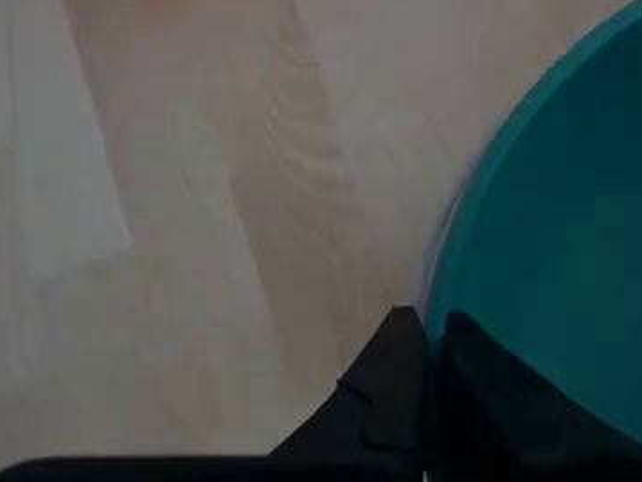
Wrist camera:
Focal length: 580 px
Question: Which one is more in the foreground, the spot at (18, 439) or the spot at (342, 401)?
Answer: The spot at (342, 401).

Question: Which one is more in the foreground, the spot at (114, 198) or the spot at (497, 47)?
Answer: The spot at (497, 47).

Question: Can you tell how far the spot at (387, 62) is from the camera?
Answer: 0.203m.

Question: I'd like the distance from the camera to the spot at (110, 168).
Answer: 0.224m.

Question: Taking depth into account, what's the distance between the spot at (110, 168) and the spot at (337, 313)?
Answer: 0.101m.

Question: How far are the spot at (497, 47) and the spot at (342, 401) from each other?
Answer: 0.163m.

